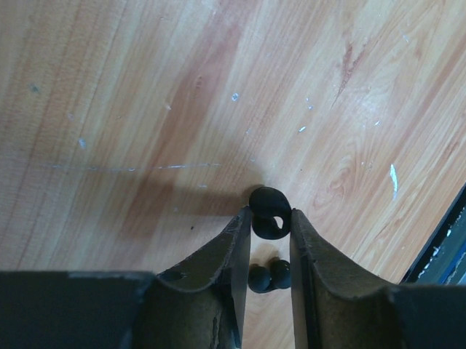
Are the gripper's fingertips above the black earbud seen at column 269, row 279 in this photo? yes
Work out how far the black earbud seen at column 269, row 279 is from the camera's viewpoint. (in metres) 0.175
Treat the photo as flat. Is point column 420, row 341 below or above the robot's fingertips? below
